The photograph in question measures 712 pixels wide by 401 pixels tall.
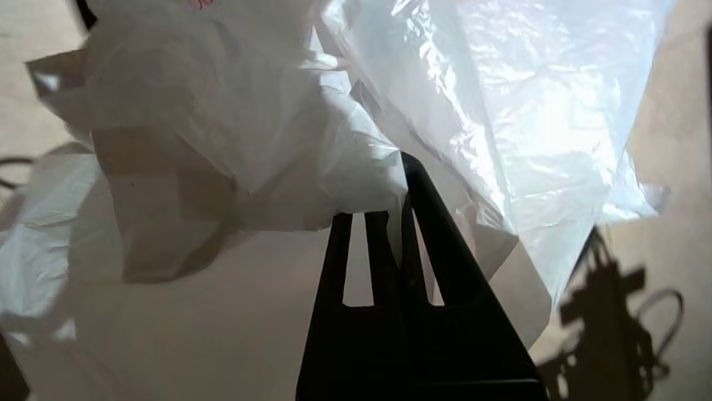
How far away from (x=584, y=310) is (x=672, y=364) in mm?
213

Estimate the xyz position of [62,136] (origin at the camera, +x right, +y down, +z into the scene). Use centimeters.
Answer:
(-27.0, -5.9, 41.7)

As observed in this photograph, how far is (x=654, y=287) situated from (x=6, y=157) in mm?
799

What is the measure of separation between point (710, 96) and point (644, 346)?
0.362 m

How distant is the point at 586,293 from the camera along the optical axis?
64.4cm

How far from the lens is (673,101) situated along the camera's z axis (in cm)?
59.3

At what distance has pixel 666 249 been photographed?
662mm

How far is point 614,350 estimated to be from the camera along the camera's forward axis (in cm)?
69.2

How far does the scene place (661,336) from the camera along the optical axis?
0.711 metres

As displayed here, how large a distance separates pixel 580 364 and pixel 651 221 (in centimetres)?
22.1

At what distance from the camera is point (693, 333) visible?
2.390 ft

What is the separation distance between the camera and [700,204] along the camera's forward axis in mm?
655

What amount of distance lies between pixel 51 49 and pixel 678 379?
93.6 centimetres

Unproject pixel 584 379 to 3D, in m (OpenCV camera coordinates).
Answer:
(0.326, 0.256, 0.692)

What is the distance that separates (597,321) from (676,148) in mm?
252

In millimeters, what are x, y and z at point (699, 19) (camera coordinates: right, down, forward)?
(412, -217, 570)

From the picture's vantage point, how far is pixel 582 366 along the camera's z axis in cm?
68.3

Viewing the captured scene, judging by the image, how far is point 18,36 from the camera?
38.0cm
